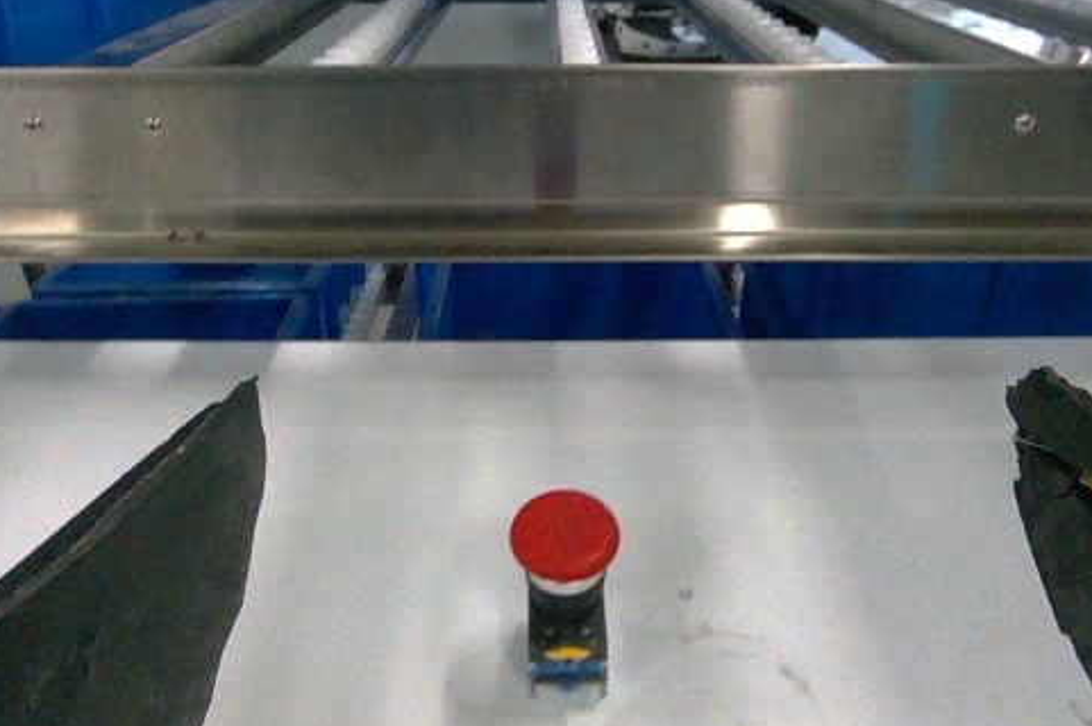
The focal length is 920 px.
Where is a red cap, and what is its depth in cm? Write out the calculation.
Location: (564, 532)
Edge pixels: (511, 536), (618, 536)
Apparent span = 618 - 511 = 107 px
Real span ≈ 3.7 cm
Depth = focal length * real span / apparent span = 920 * 3.7 / 107 = 31.8 cm
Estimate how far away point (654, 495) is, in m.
0.426
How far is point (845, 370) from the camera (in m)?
0.505
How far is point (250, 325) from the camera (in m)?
1.051
